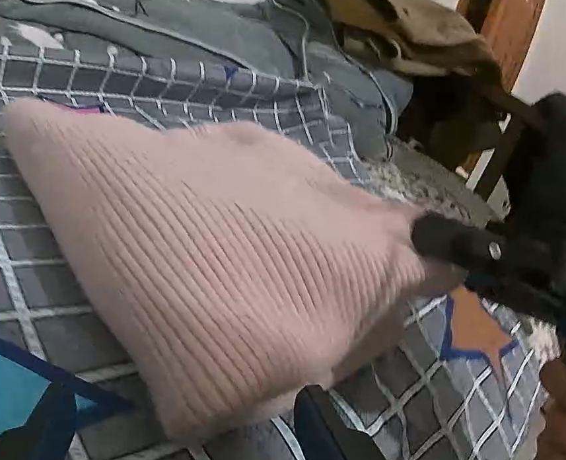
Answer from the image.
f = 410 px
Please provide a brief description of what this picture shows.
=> A pink ribbed knitted item lies on a dark fabric patterned with pale grid lines and star-like shapes, with dark gripper parts at the edges of the view and other fabrics in the background.
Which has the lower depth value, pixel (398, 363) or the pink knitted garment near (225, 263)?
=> The pink knitted garment near (225, 263)
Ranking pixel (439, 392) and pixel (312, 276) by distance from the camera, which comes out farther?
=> Pixel (439, 392)
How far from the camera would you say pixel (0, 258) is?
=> Approximately 16.8 cm
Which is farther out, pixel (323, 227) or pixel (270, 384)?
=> Pixel (323, 227)
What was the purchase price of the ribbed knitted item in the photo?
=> The price cannot be determined from the photo.
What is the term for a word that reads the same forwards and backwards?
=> A palindrome
